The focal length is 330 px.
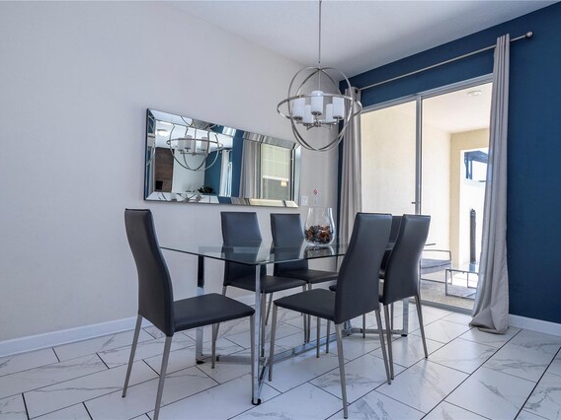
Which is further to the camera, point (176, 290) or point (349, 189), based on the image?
point (349, 189)

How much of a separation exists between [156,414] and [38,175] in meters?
1.79

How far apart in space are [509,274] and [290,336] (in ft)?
6.72

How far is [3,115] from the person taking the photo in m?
2.16

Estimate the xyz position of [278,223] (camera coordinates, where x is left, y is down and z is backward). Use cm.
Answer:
(2, 11, -282)

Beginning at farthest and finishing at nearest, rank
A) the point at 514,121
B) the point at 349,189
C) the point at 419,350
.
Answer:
the point at 349,189
the point at 514,121
the point at 419,350

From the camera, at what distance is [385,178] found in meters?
4.11

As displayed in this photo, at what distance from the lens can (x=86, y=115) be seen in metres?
2.47

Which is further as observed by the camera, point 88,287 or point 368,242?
point 88,287

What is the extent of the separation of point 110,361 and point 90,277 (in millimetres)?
696

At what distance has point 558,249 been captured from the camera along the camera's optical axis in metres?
2.63

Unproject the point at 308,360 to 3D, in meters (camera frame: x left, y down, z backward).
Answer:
(-0.19, 0.99, -2.15)

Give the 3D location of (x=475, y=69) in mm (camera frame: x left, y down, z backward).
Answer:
(-1905, -1373, -3157)

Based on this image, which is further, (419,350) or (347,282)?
(419,350)

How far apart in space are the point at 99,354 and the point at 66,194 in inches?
44.2

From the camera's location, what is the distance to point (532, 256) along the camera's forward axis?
109 inches

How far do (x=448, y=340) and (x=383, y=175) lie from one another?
2169mm

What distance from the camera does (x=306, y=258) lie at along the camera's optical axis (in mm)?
1811

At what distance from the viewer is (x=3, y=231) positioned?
216 cm

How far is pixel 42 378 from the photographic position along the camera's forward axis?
1.89 meters

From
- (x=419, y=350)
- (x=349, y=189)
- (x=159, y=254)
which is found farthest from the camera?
(x=349, y=189)

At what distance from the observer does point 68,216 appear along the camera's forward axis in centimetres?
240

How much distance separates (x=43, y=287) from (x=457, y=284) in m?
4.27
